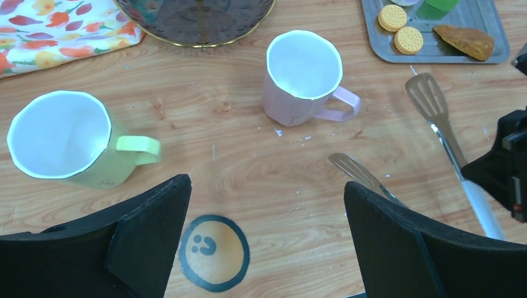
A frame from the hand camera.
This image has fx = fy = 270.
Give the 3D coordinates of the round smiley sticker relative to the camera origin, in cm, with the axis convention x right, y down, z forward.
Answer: (-6.5, 12.8, 32.3)
